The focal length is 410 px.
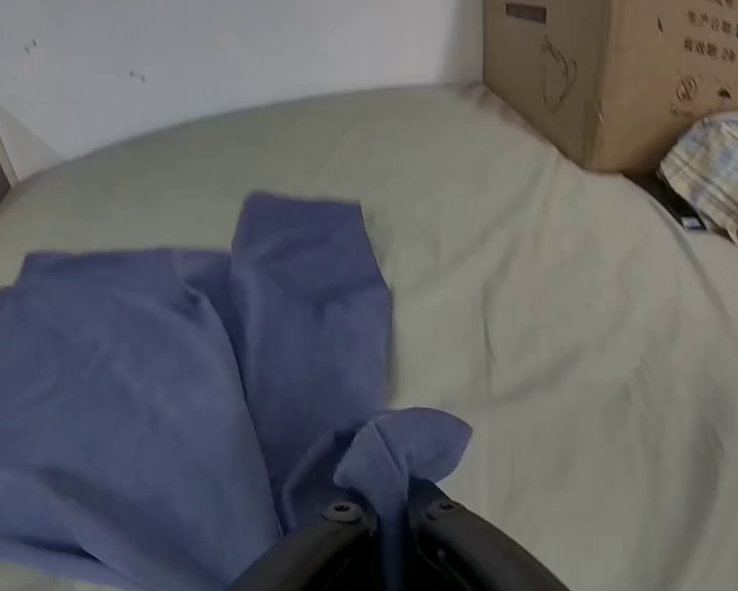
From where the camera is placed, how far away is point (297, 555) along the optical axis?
0.069 m

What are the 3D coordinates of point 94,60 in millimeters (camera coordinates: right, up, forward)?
(-780, 657, 867)

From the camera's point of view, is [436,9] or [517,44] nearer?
[517,44]

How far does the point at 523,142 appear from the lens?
23.97 inches

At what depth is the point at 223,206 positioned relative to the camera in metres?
0.531

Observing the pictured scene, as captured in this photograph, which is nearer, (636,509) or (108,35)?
(636,509)

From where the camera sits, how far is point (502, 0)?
0.711 meters

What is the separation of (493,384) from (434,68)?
0.962 metres

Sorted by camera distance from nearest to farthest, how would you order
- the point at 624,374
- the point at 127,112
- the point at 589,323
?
the point at 624,374
the point at 589,323
the point at 127,112

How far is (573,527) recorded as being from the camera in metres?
0.190

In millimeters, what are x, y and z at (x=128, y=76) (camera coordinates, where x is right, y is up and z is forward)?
(-672, 606, 913)

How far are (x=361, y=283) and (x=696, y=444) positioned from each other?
288mm

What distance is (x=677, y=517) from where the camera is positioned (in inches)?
6.95

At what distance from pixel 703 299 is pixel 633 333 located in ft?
0.349

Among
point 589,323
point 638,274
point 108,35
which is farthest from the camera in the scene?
point 108,35

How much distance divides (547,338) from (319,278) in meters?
0.194

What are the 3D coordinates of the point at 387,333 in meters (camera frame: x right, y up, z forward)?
(0.014, -0.029, 0.307)

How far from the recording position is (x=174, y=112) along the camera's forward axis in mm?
1000

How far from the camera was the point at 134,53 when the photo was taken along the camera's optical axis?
876 mm

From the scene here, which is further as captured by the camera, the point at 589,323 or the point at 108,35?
the point at 108,35

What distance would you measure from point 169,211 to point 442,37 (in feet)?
2.646

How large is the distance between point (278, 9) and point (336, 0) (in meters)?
0.146

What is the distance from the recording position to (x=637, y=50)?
0.396 m
